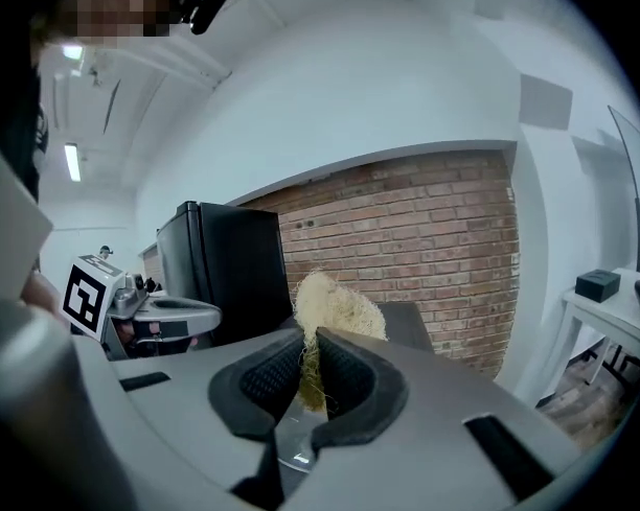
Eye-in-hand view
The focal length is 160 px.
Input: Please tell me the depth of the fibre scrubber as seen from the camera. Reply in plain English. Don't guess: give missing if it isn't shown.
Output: That's 0.115m.
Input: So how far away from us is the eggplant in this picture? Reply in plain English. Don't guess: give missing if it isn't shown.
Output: missing
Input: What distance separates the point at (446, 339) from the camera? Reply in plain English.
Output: It's about 0.628m away.
